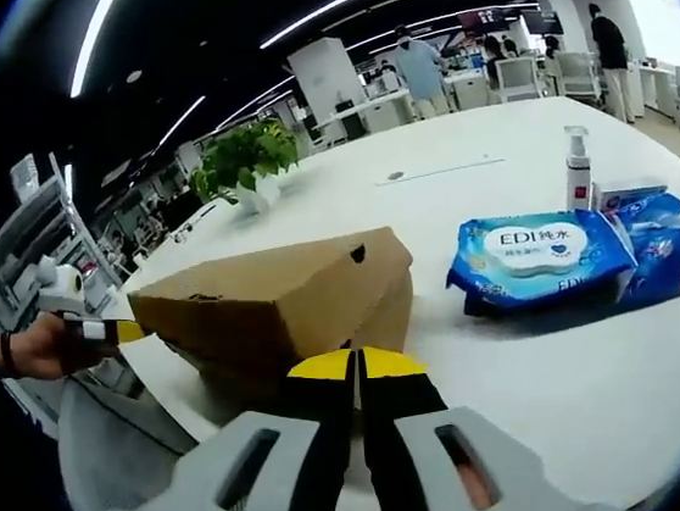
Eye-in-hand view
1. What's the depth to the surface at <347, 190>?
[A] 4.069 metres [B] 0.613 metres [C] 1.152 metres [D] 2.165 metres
[B] 0.613 metres
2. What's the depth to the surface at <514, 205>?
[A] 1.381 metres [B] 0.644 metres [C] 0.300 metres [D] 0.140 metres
[C] 0.300 metres
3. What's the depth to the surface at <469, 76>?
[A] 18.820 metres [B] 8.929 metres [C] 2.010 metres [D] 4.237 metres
[C] 2.010 metres
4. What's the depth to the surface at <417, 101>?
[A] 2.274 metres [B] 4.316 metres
[A] 2.274 metres
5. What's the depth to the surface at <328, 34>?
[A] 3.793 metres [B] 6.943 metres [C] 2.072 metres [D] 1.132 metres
[A] 3.793 metres
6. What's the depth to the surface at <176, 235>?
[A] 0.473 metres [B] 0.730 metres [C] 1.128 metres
[C] 1.128 metres
